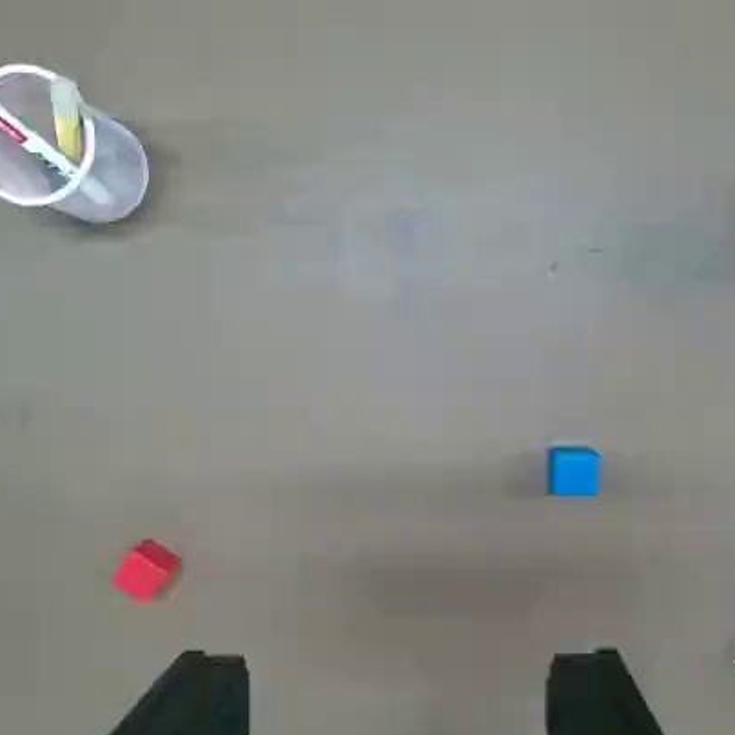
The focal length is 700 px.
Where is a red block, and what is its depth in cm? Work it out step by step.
Pixel: (149, 567)
Edges: (131, 596), (161, 547)
Size in pixels = sqrt((161 - 131)^2 + (596 - 547)^2) = 57 px
True size ≈ 4.6 cm
Depth = focal length * true size / size in pixels = 700 * 4.6 / 57 = 56.5 cm
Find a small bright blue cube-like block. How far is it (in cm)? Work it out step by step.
Pixel: (574, 463)
Edges: (548, 471), (597, 471)
Size in pixels = 597 - 548 = 49 px
True size ≈ 3.9 cm
Depth = focal length * true size / size in pixels = 700 * 3.9 / 49 = 55.7 cm
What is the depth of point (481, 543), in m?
0.610
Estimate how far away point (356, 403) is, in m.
0.591
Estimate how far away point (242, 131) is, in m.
0.560
